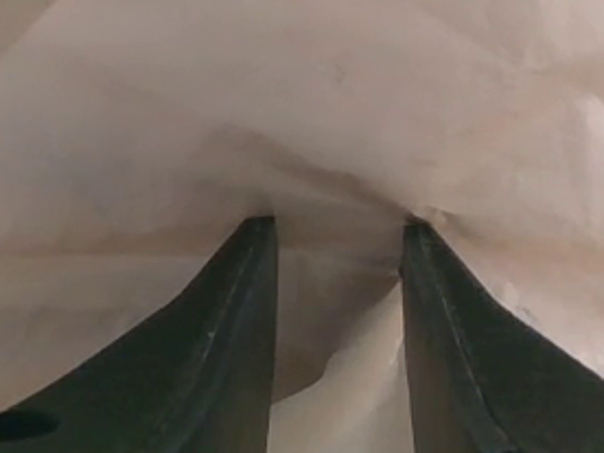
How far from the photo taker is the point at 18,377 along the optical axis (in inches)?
6.44

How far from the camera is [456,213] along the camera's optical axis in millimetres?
142

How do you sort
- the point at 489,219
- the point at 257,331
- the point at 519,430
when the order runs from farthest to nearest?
the point at 489,219 → the point at 257,331 → the point at 519,430

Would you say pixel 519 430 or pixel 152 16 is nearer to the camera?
pixel 519 430

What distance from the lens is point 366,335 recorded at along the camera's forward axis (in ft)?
0.509

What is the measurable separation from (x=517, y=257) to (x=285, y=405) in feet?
0.152

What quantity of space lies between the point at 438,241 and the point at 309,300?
28mm

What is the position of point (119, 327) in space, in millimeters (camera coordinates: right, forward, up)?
(-29, 158, -16)

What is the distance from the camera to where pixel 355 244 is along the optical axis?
148mm

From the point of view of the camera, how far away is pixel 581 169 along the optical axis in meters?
0.136

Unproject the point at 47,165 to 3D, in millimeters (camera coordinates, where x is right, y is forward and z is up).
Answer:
(-39, 145, 10)

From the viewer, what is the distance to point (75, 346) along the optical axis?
0.525 ft

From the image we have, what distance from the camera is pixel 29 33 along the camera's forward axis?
13.9 cm

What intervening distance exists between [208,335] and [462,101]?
0.184ft

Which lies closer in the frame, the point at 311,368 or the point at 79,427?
the point at 79,427

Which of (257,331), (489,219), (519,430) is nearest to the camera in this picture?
(519,430)

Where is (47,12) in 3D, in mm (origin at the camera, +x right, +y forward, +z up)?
(-37, 138, 32)

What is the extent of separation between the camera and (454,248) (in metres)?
0.144

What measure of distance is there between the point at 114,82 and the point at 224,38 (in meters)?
0.018

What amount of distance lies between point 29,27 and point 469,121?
2.60 inches

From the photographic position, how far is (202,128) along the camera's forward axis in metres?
0.141

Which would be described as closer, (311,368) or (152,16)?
(152,16)

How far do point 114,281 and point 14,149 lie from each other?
0.026m
